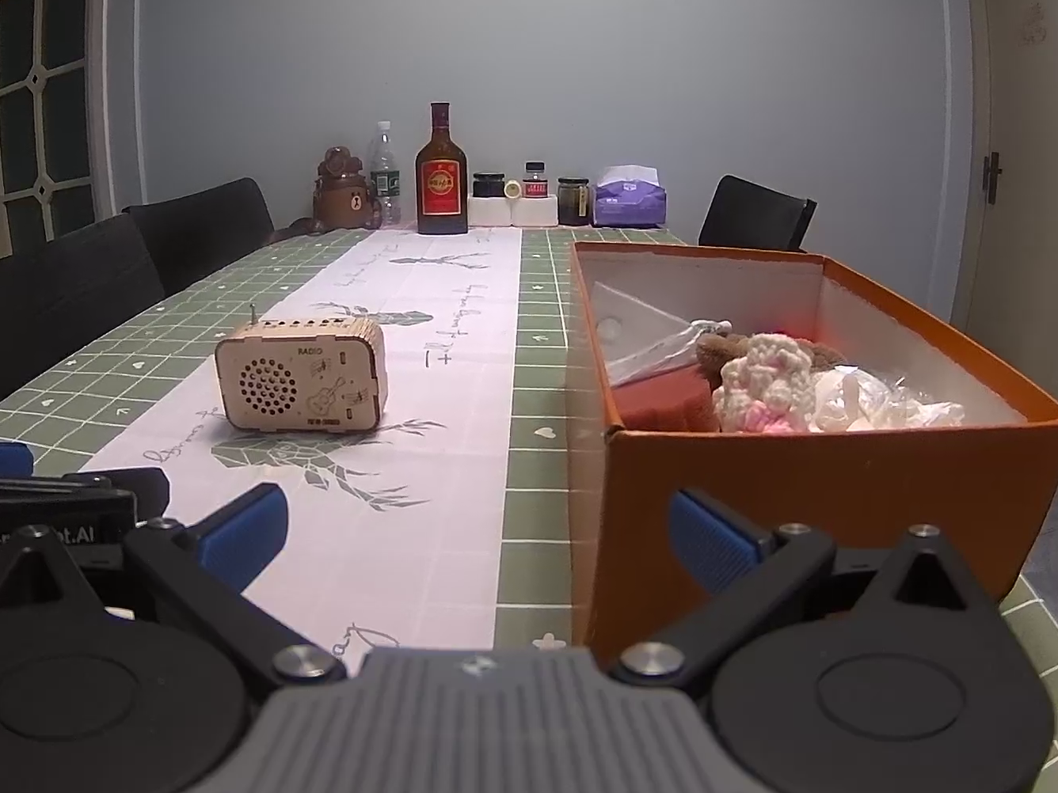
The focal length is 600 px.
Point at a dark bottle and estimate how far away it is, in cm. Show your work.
Position in the image: (439, 164)
Edge pixels: (416, 168), (466, 168)
Size in pixels = 466 - 416 = 50 px
Physical size ≈ 9.5 cm
Depth = focal length · physical size / size in pixels = 600 · 9.5 / 50 = 114.0 cm
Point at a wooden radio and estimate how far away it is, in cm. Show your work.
Position in the image: (289, 374)
Edge pixels: (300, 320), (302, 428)
Size in pixels = √((302 - 300)² + (428 - 320)²) = 108 px
Physical size ≈ 7.5 cm
Depth = focal length · physical size / size in pixels = 600 · 7.5 / 108 = 41.7 cm
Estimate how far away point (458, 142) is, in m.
1.216
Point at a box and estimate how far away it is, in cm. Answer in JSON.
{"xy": [971, 481], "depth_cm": 15.8}
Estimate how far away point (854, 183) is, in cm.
117.1
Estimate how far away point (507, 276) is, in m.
0.811
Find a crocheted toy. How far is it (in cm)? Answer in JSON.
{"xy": [768, 392], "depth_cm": 21.5}
